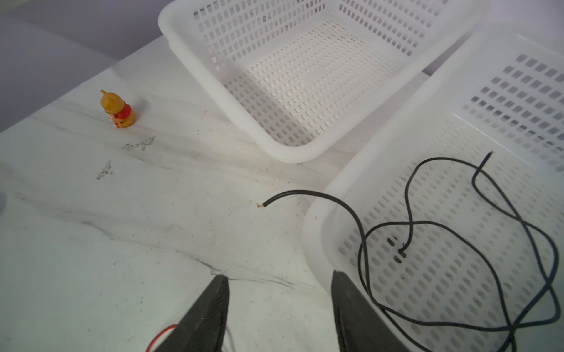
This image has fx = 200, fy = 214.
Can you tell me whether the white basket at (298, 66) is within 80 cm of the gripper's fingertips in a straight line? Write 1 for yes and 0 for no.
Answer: 1
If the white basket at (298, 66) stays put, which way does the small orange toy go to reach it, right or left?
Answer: Right
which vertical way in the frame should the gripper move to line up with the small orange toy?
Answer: Up
